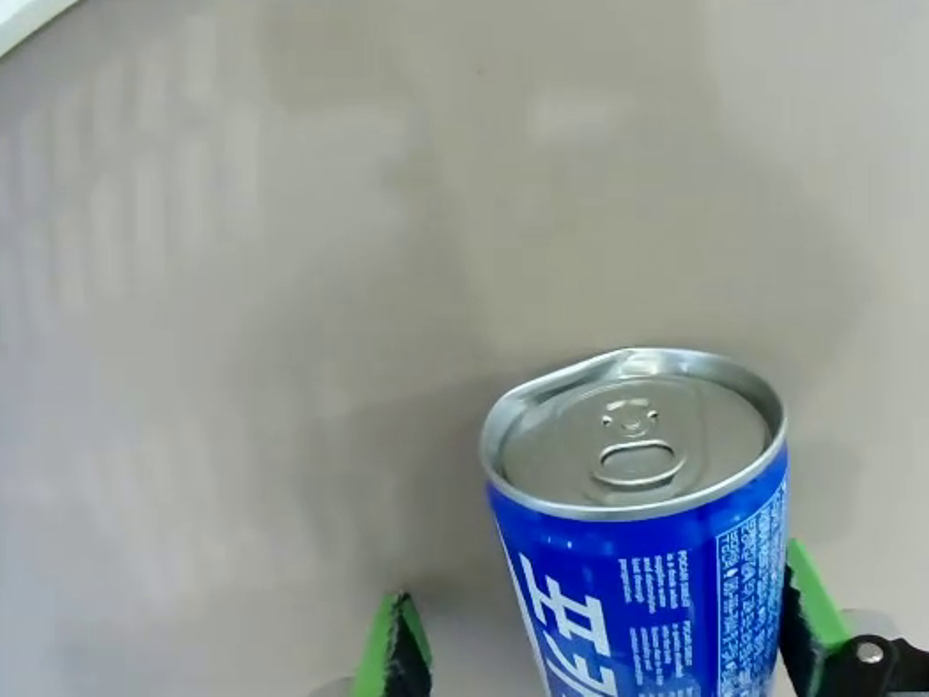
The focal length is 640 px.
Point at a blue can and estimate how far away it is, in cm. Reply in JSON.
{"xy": [634, 464], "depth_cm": 10.0}
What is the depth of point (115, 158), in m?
0.099
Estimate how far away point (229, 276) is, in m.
0.113
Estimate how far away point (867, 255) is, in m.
0.127
